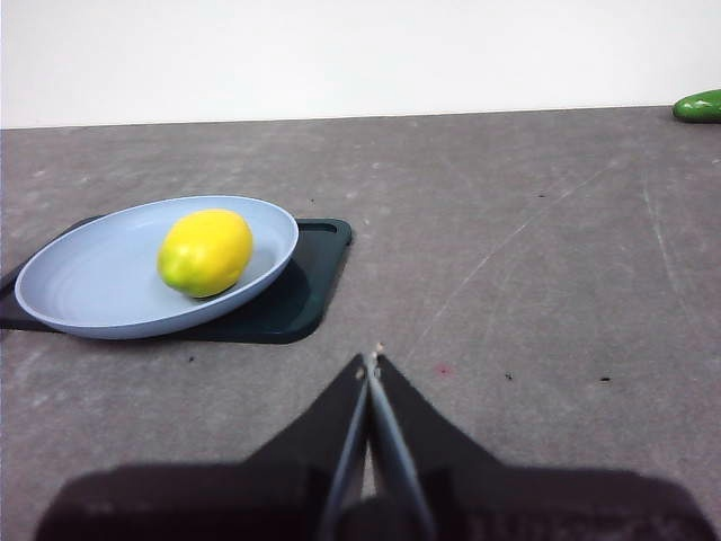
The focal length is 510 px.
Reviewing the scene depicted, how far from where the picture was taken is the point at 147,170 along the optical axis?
2.065ft

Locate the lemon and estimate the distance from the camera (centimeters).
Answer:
(205,251), 33.9 centimeters

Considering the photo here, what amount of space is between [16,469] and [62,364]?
0.081 m

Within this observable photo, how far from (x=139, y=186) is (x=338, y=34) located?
1.128 ft

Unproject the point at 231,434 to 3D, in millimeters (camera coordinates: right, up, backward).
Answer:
(-74, -89, -274)

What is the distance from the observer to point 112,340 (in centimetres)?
34.9

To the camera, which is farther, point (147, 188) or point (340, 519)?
point (147, 188)

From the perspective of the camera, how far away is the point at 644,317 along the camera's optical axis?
331mm

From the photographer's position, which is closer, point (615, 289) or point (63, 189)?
point (615, 289)

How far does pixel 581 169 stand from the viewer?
542 mm

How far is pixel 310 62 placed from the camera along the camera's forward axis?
0.736 m

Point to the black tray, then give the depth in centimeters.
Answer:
[305,295], 36.8 centimeters

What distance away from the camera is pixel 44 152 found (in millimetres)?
719

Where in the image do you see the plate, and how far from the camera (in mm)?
[79,287], 385 mm

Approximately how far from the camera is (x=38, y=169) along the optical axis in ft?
2.163

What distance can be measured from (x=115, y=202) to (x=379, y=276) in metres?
0.333

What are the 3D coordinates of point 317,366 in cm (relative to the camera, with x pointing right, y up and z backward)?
(-3.2, -6.0, -31.3)

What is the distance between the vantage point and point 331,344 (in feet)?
1.083

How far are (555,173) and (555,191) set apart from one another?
4.5 cm

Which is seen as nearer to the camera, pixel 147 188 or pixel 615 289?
pixel 615 289
